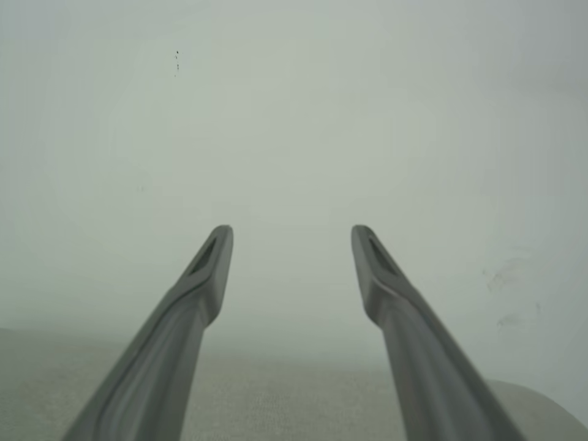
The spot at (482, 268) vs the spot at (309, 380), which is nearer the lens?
spot at (309, 380)
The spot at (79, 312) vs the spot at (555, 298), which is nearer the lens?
spot at (555, 298)
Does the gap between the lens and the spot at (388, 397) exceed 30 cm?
Yes
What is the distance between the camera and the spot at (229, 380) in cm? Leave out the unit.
43.6
